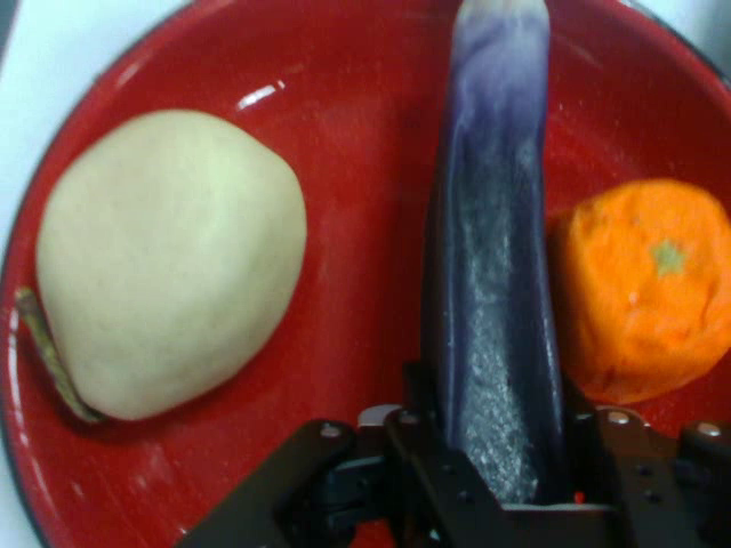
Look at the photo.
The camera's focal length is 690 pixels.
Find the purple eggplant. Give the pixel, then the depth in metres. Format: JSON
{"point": [493, 262], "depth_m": 0.168}
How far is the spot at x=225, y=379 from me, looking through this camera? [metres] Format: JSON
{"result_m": 0.216}
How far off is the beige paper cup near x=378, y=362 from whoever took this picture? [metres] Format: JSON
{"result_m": null}
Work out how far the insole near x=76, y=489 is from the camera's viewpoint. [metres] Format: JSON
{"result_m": null}
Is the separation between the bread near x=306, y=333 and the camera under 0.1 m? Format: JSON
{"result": null}
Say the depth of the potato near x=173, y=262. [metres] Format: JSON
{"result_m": 0.187}
